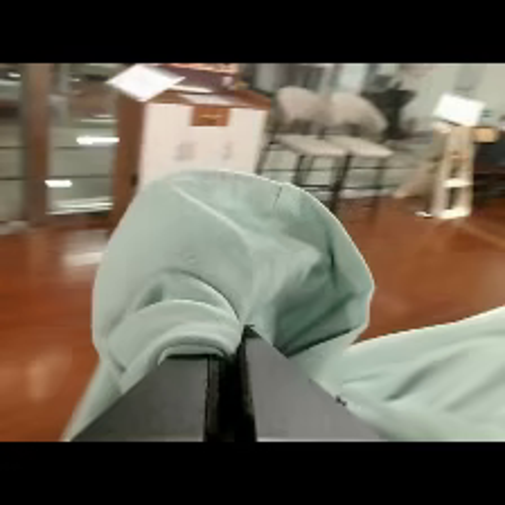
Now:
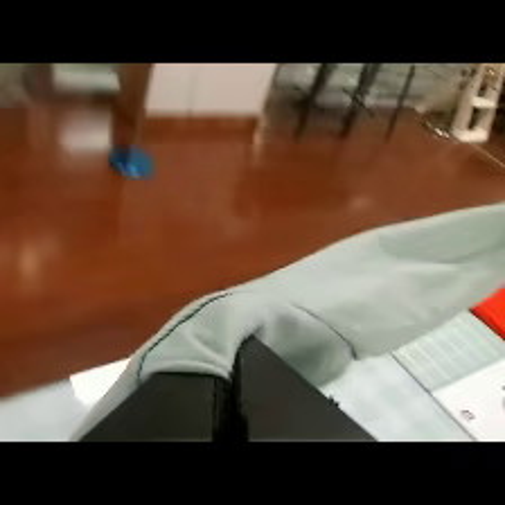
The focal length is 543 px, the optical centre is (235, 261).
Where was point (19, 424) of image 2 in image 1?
out of view
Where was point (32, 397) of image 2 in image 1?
out of view
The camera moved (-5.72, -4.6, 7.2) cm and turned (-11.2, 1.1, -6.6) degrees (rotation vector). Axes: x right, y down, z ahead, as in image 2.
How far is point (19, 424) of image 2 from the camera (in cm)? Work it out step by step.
Same point in image 1: out of view, so can't triangulate
Estimated depth ≈ 73.8 cm
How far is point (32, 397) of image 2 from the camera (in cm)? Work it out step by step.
Same point in image 1: out of view, so can't triangulate
Estimated depth ≈ 77.3 cm
